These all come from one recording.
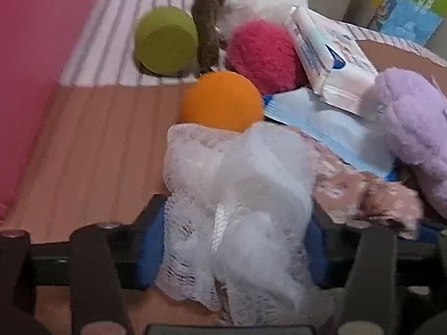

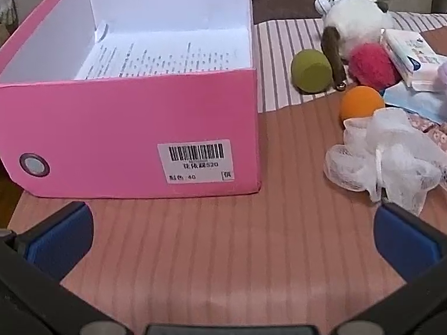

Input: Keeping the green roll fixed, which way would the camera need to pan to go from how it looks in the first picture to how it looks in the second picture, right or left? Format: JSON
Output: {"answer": "left"}
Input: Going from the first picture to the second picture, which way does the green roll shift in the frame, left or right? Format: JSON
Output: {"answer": "right"}
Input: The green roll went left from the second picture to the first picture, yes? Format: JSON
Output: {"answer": "yes"}
